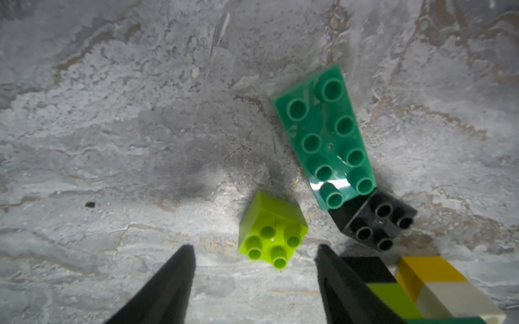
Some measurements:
Looking at this image, which object is closer to the gripper's fingertips: the black square brick at (x=376, y=225) or the lime square brick at (x=272, y=232)? the lime square brick
is the robot's hand on the left or right of the long dark green brick at (x=326, y=135) in this shot? left
Relative to the photo, should the black square brick at (x=376, y=225) be pushed down or up so it arrives at the long dark green brick at (x=326, y=135)? up
